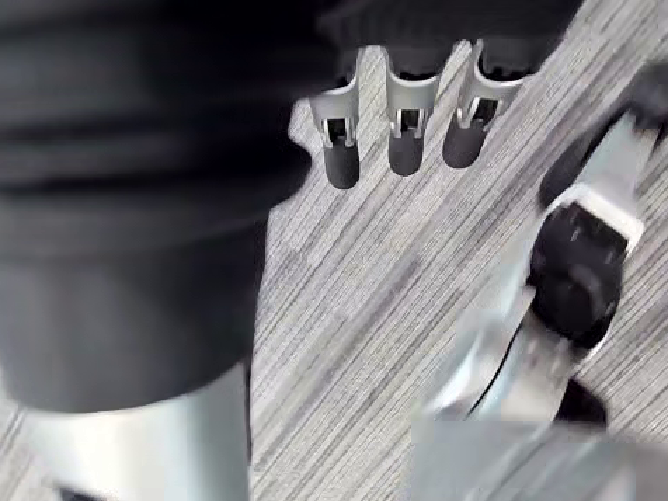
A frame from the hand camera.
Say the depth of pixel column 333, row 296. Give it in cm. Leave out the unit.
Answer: 63.6
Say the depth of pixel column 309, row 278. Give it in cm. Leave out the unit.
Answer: 65.0
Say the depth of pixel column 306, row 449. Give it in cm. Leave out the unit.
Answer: 66.3
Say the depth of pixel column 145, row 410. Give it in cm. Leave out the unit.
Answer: 6.5
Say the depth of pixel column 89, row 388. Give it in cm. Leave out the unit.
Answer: 6.3
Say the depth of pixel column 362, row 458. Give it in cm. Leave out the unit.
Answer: 62.8
